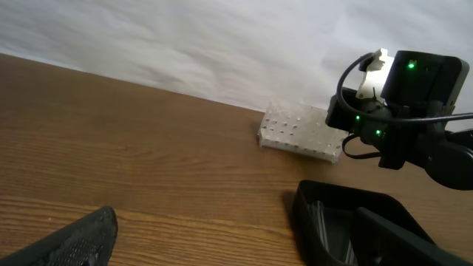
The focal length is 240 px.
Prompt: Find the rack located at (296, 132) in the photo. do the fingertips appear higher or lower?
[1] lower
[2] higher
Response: [1]

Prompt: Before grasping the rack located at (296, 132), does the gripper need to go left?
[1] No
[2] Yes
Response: [1]

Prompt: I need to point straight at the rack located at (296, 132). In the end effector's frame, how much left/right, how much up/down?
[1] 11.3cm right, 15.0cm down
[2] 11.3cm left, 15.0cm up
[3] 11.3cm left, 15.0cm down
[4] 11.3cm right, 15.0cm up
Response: [1]

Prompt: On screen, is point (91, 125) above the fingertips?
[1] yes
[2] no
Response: [1]

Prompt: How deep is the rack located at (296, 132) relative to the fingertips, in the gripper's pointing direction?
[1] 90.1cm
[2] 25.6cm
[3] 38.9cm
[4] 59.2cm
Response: [3]

